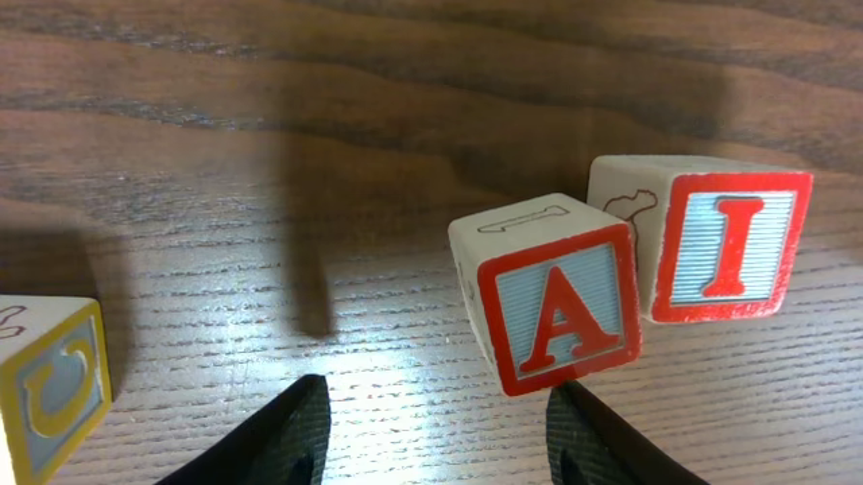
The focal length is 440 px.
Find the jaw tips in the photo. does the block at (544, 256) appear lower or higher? higher
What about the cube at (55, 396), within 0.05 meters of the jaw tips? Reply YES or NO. NO
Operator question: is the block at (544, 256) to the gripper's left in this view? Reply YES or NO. NO
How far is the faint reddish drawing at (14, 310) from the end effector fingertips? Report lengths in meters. 0.088 meters
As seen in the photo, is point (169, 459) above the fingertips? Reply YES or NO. NO
